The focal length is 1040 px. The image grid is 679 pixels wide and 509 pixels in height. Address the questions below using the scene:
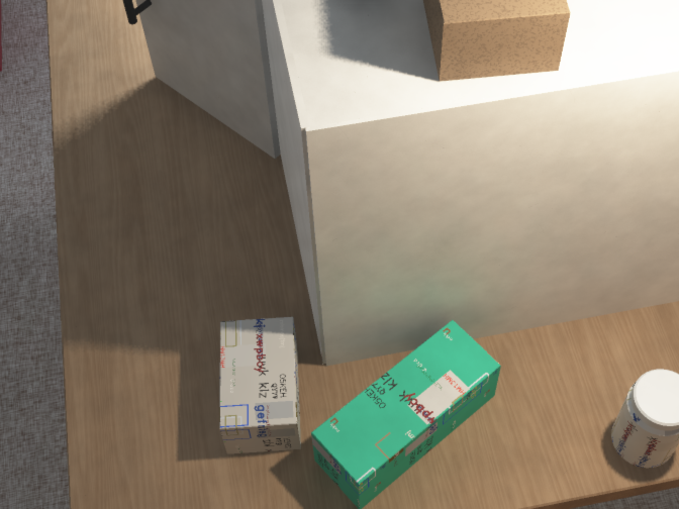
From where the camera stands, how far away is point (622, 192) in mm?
990

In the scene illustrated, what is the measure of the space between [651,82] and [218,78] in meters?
0.596

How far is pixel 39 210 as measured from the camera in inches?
88.28

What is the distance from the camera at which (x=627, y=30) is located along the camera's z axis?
881 mm

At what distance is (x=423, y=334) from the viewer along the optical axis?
3.779 feet

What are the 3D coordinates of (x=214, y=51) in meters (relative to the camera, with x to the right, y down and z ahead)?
(-0.149, -0.243, 1.247)

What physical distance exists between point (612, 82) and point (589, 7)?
8.7cm

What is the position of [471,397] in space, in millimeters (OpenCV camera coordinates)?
(138, 149, 1084)

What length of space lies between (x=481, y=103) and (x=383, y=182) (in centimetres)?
11.6

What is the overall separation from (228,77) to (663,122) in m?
0.560

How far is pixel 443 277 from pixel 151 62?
59.9 cm

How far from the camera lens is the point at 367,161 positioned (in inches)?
34.49

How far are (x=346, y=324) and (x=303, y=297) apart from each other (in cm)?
13.2

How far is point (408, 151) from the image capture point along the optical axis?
87.6 centimetres

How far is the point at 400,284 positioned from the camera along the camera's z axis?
3.454 feet

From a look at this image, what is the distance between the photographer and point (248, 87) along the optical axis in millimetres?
1250

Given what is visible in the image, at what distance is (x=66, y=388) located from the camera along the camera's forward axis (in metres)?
1.164

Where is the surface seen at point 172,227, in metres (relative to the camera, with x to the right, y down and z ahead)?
(-0.205, -0.033, 1.280)
